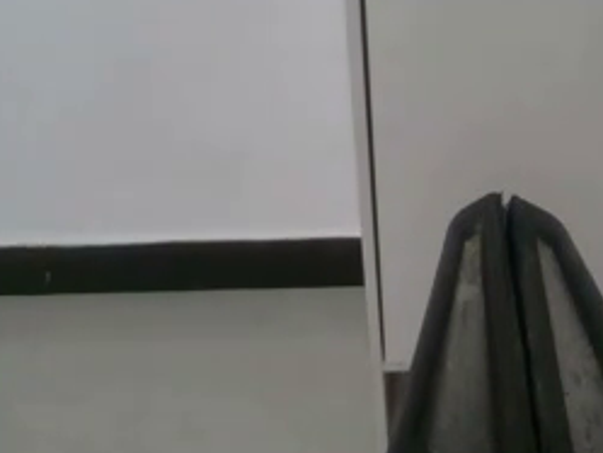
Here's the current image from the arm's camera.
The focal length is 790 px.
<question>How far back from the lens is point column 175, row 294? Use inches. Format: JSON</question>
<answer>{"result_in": 39.2}</answer>
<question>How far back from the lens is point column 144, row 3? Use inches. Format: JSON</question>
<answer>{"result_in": 31.4}</answer>
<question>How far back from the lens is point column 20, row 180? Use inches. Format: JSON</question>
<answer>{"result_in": 36.8}</answer>
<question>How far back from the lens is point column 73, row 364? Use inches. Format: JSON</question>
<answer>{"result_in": 36.7}</answer>
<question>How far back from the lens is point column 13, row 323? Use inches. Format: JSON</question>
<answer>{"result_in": 39.0}</answer>
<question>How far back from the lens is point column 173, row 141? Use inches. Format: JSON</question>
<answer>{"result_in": 34.9}</answer>
